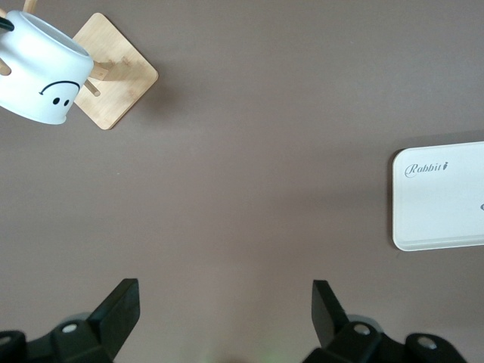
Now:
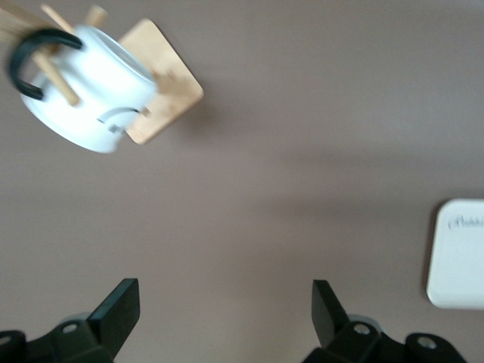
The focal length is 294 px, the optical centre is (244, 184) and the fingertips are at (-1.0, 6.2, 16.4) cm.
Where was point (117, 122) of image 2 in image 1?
[59, 95]
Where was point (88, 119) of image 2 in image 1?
[29, 92]
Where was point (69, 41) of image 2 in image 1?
[3, 23]
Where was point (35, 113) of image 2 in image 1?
out of view
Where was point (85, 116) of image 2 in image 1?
[26, 90]
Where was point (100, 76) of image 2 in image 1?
[34, 53]
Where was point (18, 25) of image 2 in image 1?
out of view
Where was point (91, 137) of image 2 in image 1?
[36, 108]
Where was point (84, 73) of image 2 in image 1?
[19, 52]
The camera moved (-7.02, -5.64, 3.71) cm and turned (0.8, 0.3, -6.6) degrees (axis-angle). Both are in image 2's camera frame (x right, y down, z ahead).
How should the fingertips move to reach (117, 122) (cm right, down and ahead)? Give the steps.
Match in image 1: (59, 95)
Lens distortion: small
With the camera's turn undone = (59, 95) rotated by (-0.8, -0.3, 6.6) degrees = (69, 78)
Parallax in x = 69 - 117 = -48 px
Pixels from centre = 69 - 244 = -175 px
Depth = (focal length × move right - pixels from centre × move ahead) / parallax = (294 × (-7.02) - (-175) × 3.71) / (-48) = (-2063.88 - (-649.25)) / (-48) = -1414.63 / (-48) = 29.5 cm
Right of the camera = (x - centre x) × depth / focal length = (117 - 244) × 29.5 / 294 = -12.7 cm
Down from the camera = (y - centre y) × depth / focal length = (122 - 184) × 29.5 / 294 = -6.2 cm
Offset = (right, down, depth) - fingertips = (-12.7, -6.2, 29.5) - (-1.0, 6.2, 16.4) = (-11.7, -12.4, 13.1) cm
Between the fingers? no
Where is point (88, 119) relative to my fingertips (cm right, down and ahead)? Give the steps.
Match in image 1: (29, 92)
Lens distortion: small
With the camera's turn undone = (29, 92) rotated by (-0.8, -0.3, 6.6) degrees = (39, 72)
Parallax in x = 39 - 88 = -49 px
Pixels from centre = 39 - 244 = -205 px
Depth = (focal length × move right - pixels from centre × move ahead) / parallax = (294 × (-7.02) - (-205) × 3.71) / (-49) = (-2063.88 - (-760.55)) / (-49) = -1303.33 / (-49) = 26.6 cm
Right of the camera = (x - centre x) × depth / focal length = (88 - 244) × 26.6 / 294 = -14.1 cm
Down from the camera = (y - centre y) × depth / focal length = (119 - 184) × 26.6 / 294 = -5.9 cm
Offset = (right, down, depth) - fingertips = (-14.1, -5.9, 26.6) - (-1.0, 6.2, 16.4) = (-13.1, -12.1, 10.2) cm
Between the fingers? no
